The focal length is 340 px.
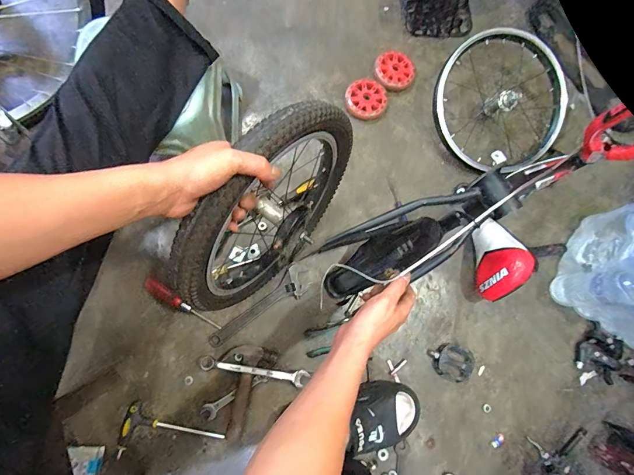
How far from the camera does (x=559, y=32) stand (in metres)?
0.875

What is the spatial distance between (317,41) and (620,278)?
83.0 centimetres

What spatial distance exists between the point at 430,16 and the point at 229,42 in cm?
50.4

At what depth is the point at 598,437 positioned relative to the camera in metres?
0.713

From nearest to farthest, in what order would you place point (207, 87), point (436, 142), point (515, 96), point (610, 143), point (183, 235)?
point (183, 235) < point (207, 87) < point (610, 143) < point (515, 96) < point (436, 142)

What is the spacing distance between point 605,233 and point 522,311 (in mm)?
235

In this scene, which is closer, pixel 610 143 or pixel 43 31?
pixel 610 143

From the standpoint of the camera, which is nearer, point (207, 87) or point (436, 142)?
point (207, 87)

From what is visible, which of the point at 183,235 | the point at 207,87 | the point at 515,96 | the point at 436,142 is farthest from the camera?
the point at 436,142

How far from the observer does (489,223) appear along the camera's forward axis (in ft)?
2.385

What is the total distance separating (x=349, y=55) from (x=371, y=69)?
69 mm

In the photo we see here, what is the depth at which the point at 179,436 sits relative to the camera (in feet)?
2.175

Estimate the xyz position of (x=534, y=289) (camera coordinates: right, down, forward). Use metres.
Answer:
(0.483, 0.116, 0.761)

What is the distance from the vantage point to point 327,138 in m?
0.536

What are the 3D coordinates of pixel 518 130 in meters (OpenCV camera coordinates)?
(0.491, -0.262, 0.835)

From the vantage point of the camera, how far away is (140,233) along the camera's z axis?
2.420ft

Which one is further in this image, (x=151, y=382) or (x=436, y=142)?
(x=436, y=142)

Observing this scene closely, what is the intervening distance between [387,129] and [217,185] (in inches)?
22.57

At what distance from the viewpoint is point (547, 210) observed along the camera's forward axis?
789 millimetres

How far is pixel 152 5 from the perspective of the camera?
50.7cm

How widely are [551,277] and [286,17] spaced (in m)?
0.904

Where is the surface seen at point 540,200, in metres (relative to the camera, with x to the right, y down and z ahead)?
(0.517, -0.086, 0.792)

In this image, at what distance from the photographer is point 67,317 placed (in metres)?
0.444
